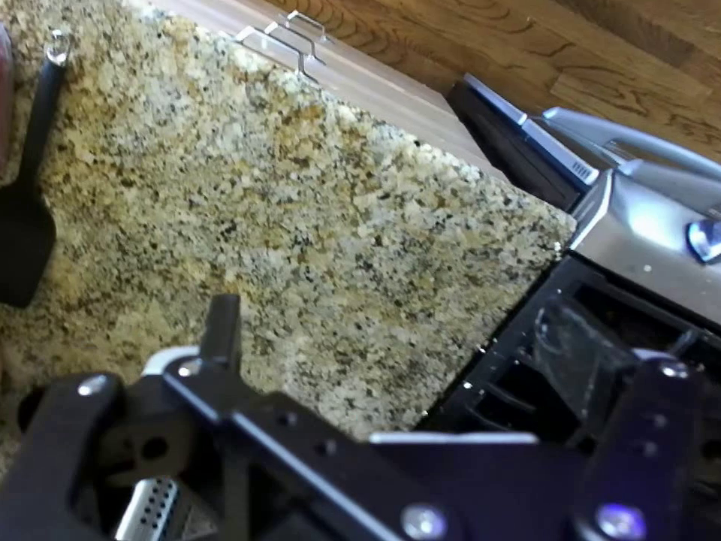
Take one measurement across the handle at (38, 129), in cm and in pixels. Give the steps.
Actual span ≈ 17.1 cm
Edges: (24, 186), (62, 34)
Span in the image = √((62 − 24)² + (186 − 34)²) = 157 px
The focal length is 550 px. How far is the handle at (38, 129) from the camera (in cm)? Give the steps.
Depth = focal length × actual span ÷ span in the image = 550 × 17.1 ÷ 157 = 59.9 cm
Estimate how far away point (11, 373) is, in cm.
76.8
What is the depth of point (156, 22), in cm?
54.0
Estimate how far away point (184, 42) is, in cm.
54.5
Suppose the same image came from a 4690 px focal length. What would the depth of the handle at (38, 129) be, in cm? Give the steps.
Depth = focal length × actual span ÷ span in the image = 4690 × 17.1 ÷ 157 = 510.8 cm
